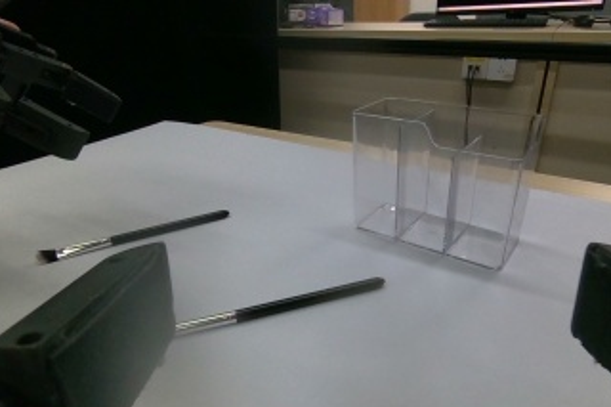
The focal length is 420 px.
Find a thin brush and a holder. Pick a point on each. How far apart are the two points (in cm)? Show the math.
Thin brush: pixel (50, 255), depth: about 33.1 cm
Holder: pixel (443, 157), depth: about 28.5 cm
Offset in the image plane: about 31.2 cm
Depth offset = 33.1 - 28.5 = 4.6 cm
Distance = sqrt(offset in the image plane^2 + depth offset^2) = sqrt(31.2^2 + 4.6^2) = 31.5 cm
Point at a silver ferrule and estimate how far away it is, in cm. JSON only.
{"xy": [203, 323], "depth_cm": 25.6}
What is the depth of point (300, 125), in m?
1.88
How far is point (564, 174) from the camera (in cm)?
141.9
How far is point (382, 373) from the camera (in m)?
0.22
